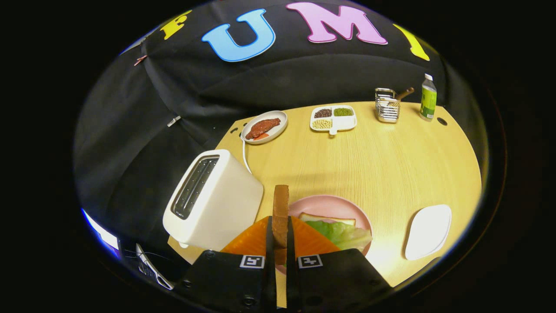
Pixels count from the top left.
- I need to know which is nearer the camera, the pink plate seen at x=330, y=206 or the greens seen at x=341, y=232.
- It looks like the greens is nearer.
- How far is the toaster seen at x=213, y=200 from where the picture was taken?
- 19.6 centimetres.
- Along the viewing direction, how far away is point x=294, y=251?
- About 7.8 centimetres from the camera.
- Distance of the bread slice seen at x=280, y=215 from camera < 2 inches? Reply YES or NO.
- NO
